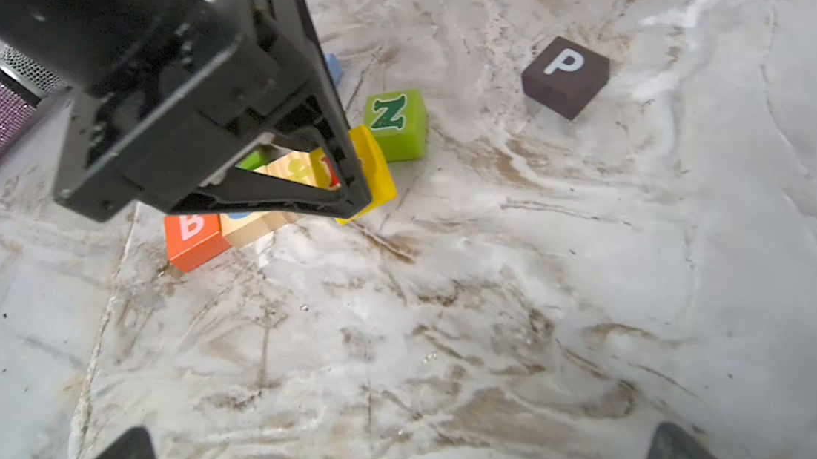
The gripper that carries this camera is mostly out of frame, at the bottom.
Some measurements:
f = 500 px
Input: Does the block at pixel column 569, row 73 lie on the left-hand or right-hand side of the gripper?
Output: Hmm, right.
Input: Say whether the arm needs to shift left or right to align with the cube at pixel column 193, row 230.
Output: Confirmed: left.
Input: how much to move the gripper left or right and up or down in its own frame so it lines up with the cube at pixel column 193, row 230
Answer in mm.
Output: Shift 108 mm left and 52 mm down.
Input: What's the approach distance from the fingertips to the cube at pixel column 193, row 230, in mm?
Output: 150 mm along the approach axis.
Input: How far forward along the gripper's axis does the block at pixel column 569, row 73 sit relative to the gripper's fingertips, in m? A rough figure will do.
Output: Approximately 0.17 m.
